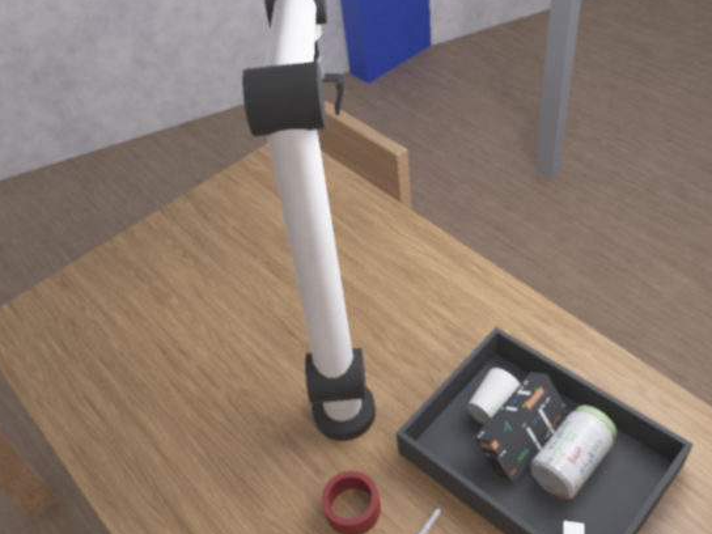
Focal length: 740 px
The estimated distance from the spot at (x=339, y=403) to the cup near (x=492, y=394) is 0.3m.
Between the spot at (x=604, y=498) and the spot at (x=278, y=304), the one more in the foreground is the spot at (x=604, y=498).
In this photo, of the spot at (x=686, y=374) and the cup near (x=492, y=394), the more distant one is the spot at (x=686, y=374).
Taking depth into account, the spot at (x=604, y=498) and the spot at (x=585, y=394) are 0.2m apart.
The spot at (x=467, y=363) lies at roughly 1.4m from the camera.
